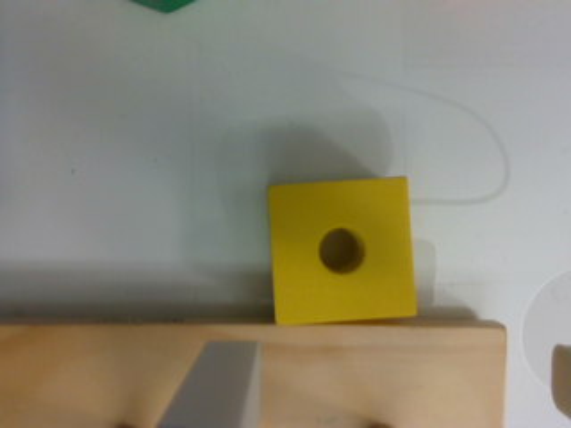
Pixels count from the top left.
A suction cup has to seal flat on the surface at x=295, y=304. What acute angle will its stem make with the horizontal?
88°
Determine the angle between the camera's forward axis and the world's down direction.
3°
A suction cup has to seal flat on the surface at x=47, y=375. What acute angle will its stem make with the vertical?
4°
